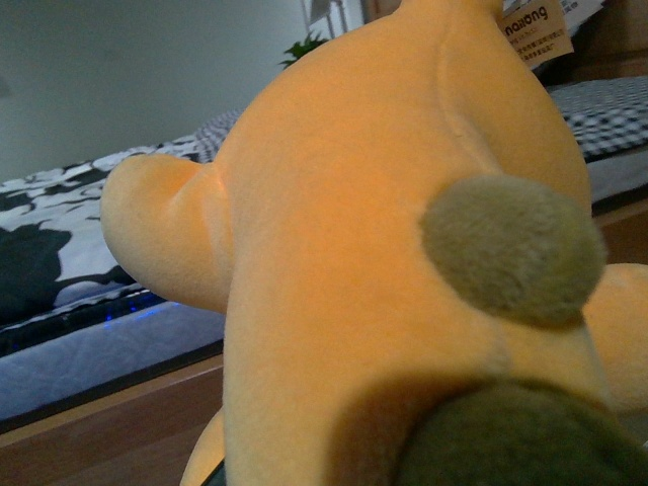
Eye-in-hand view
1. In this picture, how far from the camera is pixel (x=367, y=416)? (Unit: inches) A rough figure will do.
The depth is 2 in.
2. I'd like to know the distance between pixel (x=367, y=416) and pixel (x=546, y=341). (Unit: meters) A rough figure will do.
My estimate is 0.03 m.
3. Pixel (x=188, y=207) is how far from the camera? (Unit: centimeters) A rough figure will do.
Its depth is about 11 cm.
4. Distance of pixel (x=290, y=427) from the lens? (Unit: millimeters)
Its depth is about 59 mm.
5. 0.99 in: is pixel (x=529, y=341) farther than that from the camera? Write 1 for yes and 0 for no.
1
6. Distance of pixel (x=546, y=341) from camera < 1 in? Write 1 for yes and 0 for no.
0
